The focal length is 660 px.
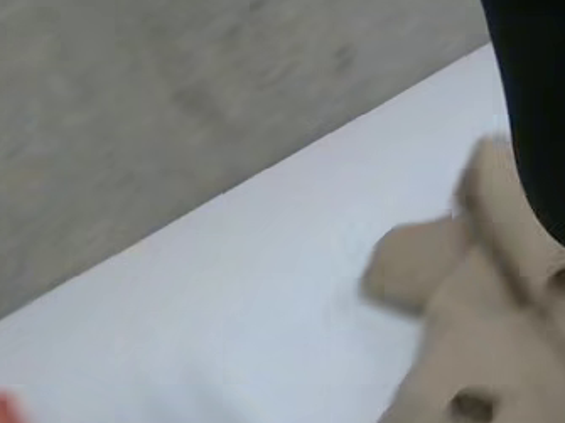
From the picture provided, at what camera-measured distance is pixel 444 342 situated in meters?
0.357

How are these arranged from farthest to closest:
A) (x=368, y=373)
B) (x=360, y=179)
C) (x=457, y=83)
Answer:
1. (x=457, y=83)
2. (x=360, y=179)
3. (x=368, y=373)

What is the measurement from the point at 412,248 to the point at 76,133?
1.171 ft

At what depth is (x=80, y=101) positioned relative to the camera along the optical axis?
2.065 ft

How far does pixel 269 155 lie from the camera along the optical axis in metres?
0.736

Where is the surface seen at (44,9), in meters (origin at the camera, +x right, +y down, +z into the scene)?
(-0.225, -0.191, 0.595)

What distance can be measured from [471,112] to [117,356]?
398 millimetres

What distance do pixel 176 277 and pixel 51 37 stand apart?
0.848ft

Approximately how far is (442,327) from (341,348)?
6.0cm

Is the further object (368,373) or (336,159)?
(336,159)

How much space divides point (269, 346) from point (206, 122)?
33.2cm

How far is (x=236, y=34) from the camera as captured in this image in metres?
0.689

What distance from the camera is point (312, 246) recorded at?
519 millimetres

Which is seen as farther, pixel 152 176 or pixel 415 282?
pixel 152 176

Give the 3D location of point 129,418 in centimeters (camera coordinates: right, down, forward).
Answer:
(-9.4, 12.6, 40.9)

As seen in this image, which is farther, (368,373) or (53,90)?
(53,90)

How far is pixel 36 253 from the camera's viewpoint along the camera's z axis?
0.641m

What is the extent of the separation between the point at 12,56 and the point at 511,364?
49.5 centimetres

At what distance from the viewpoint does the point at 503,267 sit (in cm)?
39.6

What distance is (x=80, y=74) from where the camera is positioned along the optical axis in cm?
62.4

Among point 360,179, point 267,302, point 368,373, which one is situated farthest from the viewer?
point 360,179

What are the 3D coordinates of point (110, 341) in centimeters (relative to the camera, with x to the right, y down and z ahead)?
(-13.2, 9.9, 50.9)

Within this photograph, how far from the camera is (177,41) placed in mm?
661
